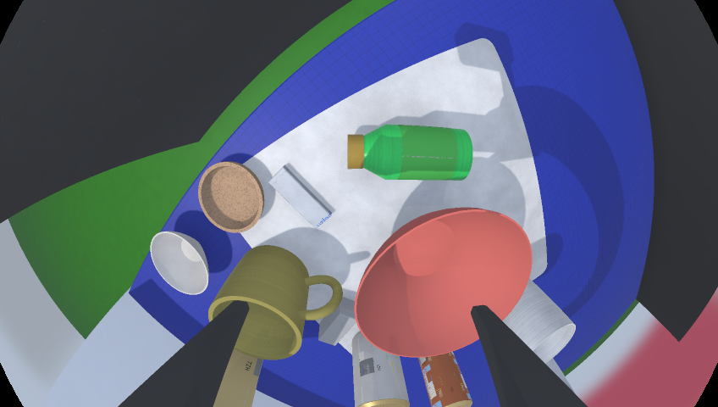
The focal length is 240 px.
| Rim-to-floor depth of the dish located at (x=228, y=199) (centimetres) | 1.4 |
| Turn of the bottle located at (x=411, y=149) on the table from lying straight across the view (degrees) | 1 |
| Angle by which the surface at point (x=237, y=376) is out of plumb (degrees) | 0 |
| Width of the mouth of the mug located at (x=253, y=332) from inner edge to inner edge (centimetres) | 8.5 |
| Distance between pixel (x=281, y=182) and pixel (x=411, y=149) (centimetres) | 12.6 |
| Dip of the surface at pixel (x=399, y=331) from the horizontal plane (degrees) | 66 |
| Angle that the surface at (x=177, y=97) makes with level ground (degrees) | 90 |
